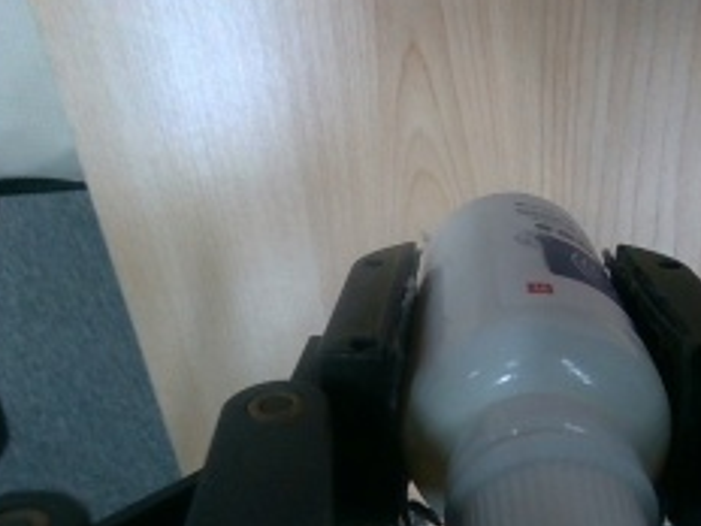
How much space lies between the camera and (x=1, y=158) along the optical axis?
31.2 cm

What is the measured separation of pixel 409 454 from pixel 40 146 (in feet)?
0.908

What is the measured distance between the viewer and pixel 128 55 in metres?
0.242

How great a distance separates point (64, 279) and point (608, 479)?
999 millimetres

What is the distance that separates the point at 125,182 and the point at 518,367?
21.9 centimetres

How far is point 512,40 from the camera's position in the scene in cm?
22.7

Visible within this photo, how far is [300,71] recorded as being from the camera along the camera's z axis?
0.238m

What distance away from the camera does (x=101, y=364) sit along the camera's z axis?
1.026m

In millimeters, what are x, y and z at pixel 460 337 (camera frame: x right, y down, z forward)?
(13, 9, 76)

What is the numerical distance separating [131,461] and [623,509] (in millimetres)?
1144

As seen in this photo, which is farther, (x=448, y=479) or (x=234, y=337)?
(x=234, y=337)

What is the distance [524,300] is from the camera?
0.077 metres

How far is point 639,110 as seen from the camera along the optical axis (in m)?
0.232

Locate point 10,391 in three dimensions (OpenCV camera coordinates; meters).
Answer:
(-0.497, 0.192, 1.055)

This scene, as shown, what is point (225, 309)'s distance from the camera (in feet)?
0.917

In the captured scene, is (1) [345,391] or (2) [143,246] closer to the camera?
(1) [345,391]

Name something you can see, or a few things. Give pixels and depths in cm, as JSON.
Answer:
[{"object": "white tube", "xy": [536, 349], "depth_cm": 7.1}]

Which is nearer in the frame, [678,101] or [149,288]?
[678,101]
